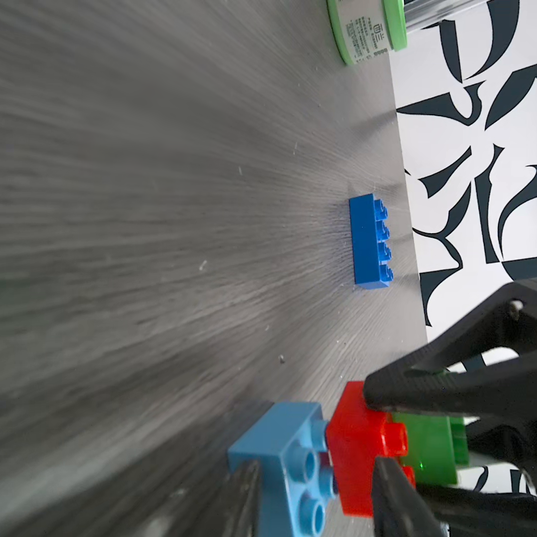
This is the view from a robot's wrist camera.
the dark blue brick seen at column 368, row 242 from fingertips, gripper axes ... Right by 4.2 cm, up by 0.7 cm, forward by 16.8 cm.
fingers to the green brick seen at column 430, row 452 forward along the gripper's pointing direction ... 1.2 cm.
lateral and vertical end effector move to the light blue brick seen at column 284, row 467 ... Left by 0.7 cm, up by 0.6 cm.
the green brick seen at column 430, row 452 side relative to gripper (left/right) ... Right.
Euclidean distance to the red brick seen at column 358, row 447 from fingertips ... 1.7 cm.
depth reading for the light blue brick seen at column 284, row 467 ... 9.2 cm.
